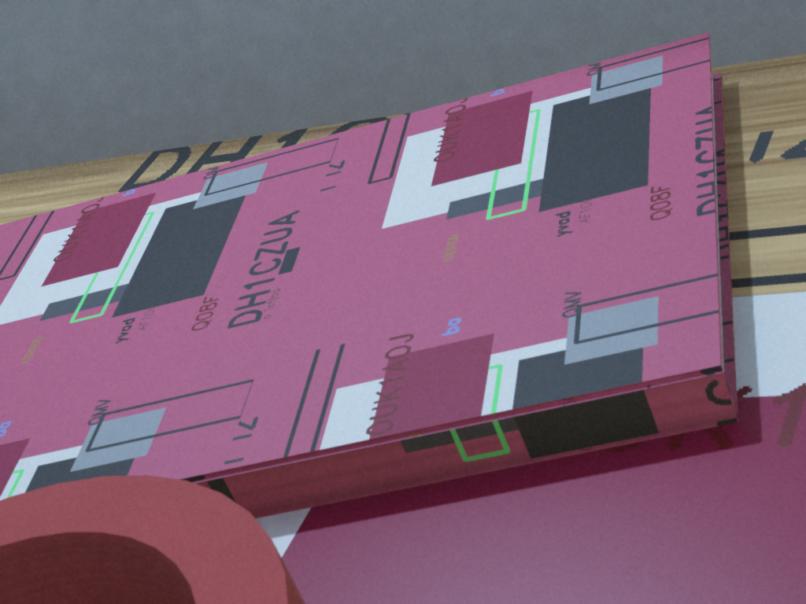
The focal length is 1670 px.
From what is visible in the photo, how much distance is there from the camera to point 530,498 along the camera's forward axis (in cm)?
30.6

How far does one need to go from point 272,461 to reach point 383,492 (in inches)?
0.88

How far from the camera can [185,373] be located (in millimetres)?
365

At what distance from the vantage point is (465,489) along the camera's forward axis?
0.316 m

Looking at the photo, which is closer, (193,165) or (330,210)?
(330,210)

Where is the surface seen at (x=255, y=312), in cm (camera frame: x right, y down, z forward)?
(-3.3, 0.2, 37.7)

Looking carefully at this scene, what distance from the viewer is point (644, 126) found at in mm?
384

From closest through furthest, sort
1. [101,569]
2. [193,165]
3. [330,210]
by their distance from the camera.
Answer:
[101,569] < [330,210] < [193,165]

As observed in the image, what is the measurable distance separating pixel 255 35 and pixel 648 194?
42.7cm

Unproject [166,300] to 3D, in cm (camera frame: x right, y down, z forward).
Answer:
(-5.6, 0.0, 39.8)

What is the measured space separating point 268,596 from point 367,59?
0.532 m

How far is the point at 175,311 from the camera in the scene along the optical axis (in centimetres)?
39.1

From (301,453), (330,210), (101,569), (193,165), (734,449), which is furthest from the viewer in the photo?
(193,165)

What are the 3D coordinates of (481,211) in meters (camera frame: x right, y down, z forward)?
(0.018, -0.020, 0.378)

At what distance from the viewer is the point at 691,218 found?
0.343 meters

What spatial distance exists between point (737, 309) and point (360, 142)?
134 mm

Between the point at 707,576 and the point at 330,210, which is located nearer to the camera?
the point at 707,576

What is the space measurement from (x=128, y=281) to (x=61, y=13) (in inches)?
16.13

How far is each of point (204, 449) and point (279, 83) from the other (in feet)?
1.477

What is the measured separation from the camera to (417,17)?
2.354ft

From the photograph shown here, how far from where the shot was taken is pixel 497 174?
0.390 m

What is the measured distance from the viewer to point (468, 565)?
0.974 ft

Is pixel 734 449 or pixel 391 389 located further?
pixel 391 389
